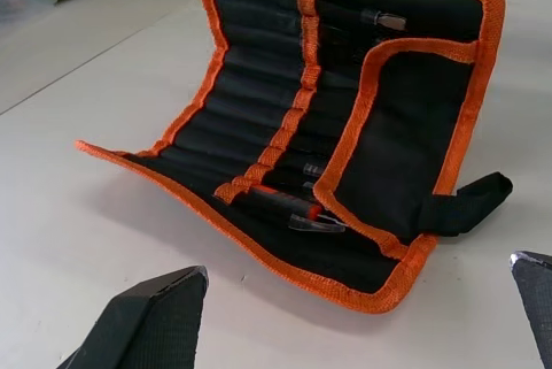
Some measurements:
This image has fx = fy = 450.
The true width of the small black strap is 0.020 m.
From the viewpoint of this photo, the small black strap is 0.203 m away.
